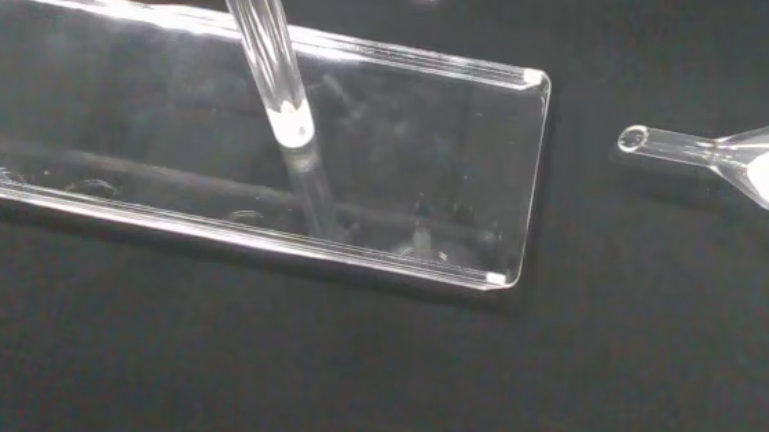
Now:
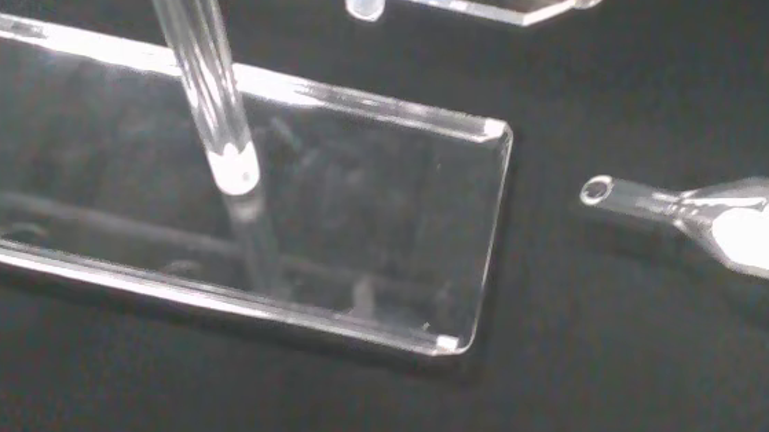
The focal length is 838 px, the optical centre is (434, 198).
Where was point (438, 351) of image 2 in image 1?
[487, 286]
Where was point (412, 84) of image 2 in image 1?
[454, 38]
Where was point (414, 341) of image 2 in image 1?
[465, 278]
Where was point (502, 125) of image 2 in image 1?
[541, 74]
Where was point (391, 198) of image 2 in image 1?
[437, 148]
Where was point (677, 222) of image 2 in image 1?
[712, 166]
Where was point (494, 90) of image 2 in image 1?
[533, 41]
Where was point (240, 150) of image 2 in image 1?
[296, 107]
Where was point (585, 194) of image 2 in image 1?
[621, 143]
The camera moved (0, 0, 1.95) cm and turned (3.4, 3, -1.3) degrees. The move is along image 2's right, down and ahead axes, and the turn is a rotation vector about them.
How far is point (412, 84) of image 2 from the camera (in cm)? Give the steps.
Match in image 1: (454, 38)
Lens distortion: small
Corrected for the turn = (454, 38) rotated by (-3.4, -3, 1.3) degrees = (413, 89)
Shift in y = 89 - 84 = 5 px, too small to triangulate
Depth by eye ≈ 35.2 cm
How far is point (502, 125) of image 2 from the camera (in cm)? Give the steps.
Match in image 1: (541, 74)
Lens distortion: small
Corrected for the turn = (541, 74) rotated by (-3.4, -3, 1.3) degrees = (498, 127)
Shift in x = 498 - 502 = -4 px, too small to triangulate
Depth by eye ≈ 34.5 cm
